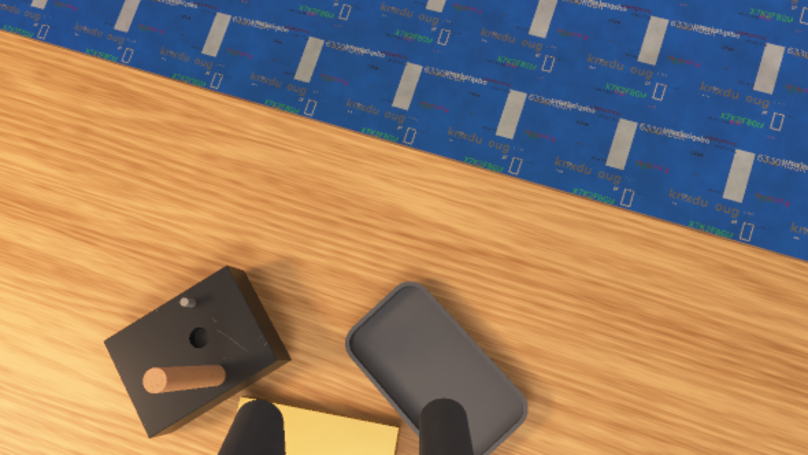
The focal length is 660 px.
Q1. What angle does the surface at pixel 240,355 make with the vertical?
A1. 90°

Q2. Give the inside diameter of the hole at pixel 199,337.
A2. 1.2 cm

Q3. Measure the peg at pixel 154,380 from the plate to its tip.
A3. 6.9 cm

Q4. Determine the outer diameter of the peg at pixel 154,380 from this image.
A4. 1.2 cm

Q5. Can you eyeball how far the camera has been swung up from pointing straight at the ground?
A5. 13°

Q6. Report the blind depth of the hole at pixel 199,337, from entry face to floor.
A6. 0.7 cm

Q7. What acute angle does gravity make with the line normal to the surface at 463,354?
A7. 0°

